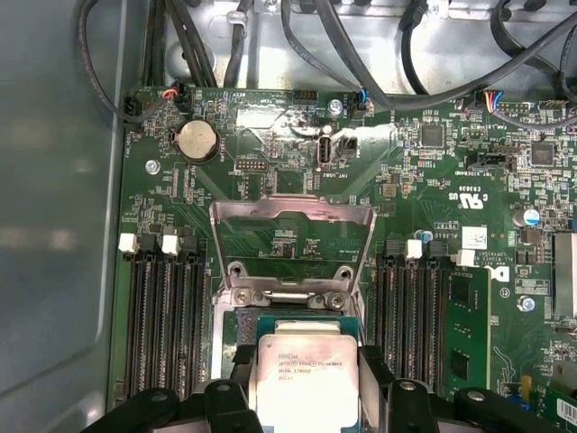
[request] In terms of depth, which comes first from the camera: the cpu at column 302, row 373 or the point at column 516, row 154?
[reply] the cpu at column 302, row 373
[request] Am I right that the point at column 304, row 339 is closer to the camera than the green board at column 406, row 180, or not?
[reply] yes
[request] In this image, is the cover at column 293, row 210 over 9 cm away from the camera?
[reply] yes
